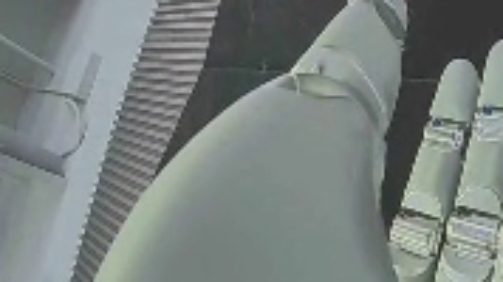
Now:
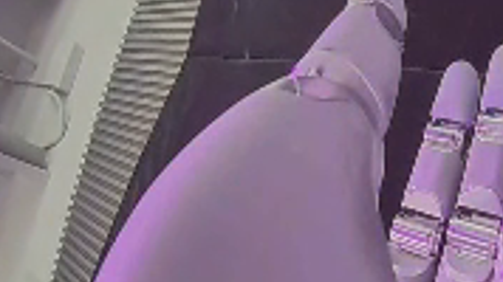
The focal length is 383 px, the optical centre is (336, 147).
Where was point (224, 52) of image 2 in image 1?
[241, 62]
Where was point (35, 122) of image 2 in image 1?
[52, 129]
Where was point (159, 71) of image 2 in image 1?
[175, 80]
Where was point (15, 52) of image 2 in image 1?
[32, 60]
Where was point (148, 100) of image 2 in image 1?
[162, 108]
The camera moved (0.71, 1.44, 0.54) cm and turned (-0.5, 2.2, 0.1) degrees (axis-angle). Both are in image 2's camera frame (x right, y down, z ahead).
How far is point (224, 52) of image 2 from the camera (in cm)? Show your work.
Match in image 1: (241, 62)
Lens distortion: too large to triangulate
Depth by eye ≈ 108.7 cm
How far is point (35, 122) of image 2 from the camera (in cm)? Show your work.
Match in image 1: (52, 129)
Lens distortion: too large to triangulate
Depth by eye ≈ 156.6 cm
